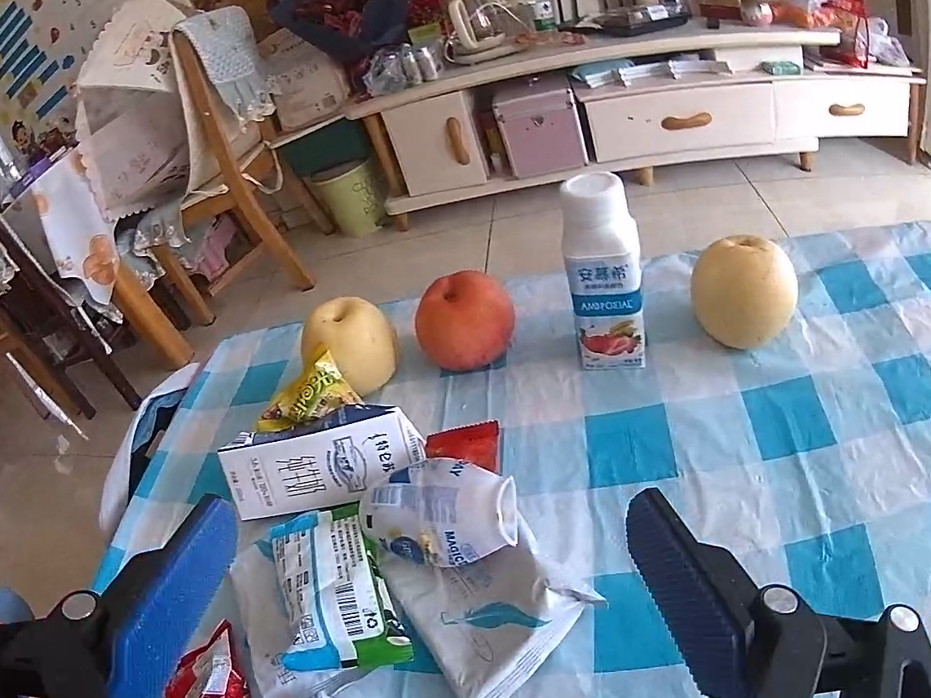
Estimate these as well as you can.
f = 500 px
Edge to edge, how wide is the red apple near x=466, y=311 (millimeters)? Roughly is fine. Maybe 77 mm.
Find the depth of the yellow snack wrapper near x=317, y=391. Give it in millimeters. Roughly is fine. Depth: 348 mm.
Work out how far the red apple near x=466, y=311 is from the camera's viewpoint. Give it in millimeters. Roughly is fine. 362 mm from the camera.
